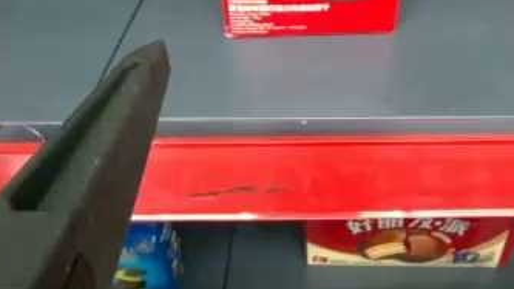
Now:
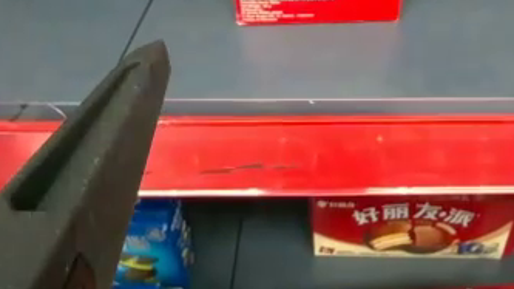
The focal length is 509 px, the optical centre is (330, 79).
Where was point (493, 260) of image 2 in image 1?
[488, 269]
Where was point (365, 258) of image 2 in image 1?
[359, 268]
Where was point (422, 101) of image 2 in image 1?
[419, 120]
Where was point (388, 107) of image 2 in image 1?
[384, 126]
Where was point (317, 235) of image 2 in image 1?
[310, 245]
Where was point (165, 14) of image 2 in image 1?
[151, 25]
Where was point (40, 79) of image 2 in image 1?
[17, 96]
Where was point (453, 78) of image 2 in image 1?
[451, 94]
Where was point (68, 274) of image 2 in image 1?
on the gripper
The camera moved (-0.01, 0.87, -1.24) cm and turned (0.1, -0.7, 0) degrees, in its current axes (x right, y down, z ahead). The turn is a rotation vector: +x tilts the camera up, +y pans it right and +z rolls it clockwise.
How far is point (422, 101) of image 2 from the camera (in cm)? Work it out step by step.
Same point in image 1: (419, 120)
Lens distortion: small
Corrected for the turn = (419, 120) rotated by (-0.1, 0.7, 0) degrees = (425, 121)
Parallax in y = 121 - 101 = 20 px
Pixels from centre = 121 - 79 = 42 px
Depth = (focal length · move down - pixels from centre · move ahead) / parallax = (509 · 0.87 - 42 · (-1.24)) / 20 = (442.83 - (-52.08)) / 20 = 494.91 / 20 = 24.7 cm
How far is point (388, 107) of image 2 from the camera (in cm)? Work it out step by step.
Same point in image 1: (384, 126)
Lens distortion: small
Corrected for the turn = (384, 126) rotated by (-0.1, 0.7, 0) degrees = (390, 127)
Parallax in y = 127 - 107 = 20 px
Pixels from centre = 127 - 79 = 48 px
Depth = (focal length · move down - pixels from centre · move ahead) / parallax = (509 · 0.87 - 48 · (-1.24)) / 20 = (442.83 - (-59.52)) / 20 = 502.35 / 20 = 25.1 cm
